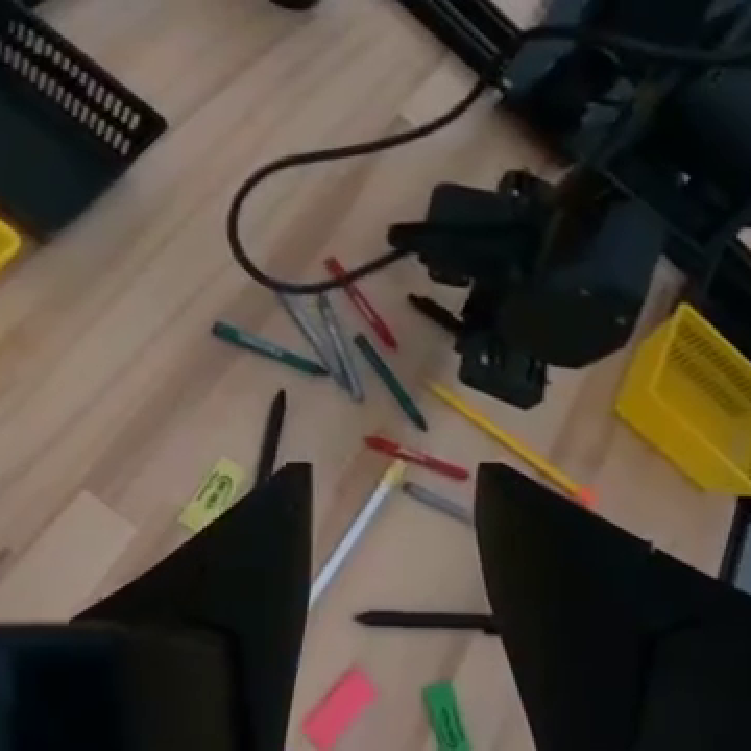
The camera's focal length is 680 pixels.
<question>Q: how far are the fingertips from the slender black pen at (278, 403)? In centimetres, please. Answer in JSON.</question>
<answer>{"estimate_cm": 35.9}</answer>
<question>fingers -> the green eraser at (441, 695): lateral, vertical, depth? In centimetres, please. Answer in JSON. Positive means left and up and forward.</question>
<answer>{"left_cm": -5.6, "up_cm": -29.5, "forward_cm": 25.5}</answer>
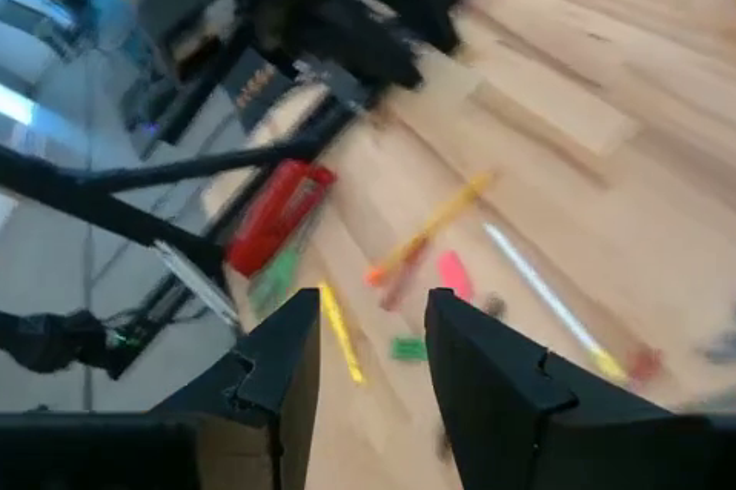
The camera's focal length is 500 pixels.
<question>Q: how far are the fingertips from the pink eraser at (452, 272)? In centimetres, please. Answer in JSON.</question>
<answer>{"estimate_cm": 38.6}</answer>
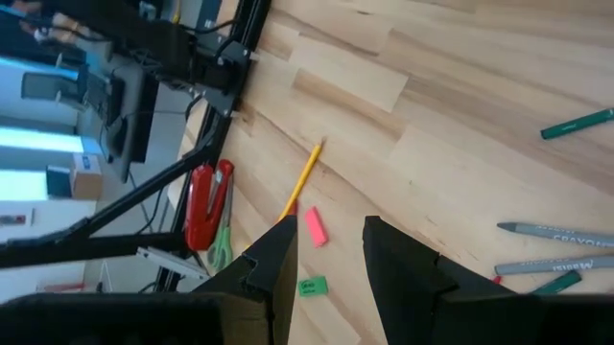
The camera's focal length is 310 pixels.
<question>Q: how far are the fingertips from the grey crayon at (566, 235)? In centimetres, please. Answer in JSON.</question>
<answer>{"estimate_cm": 21.6}</answer>
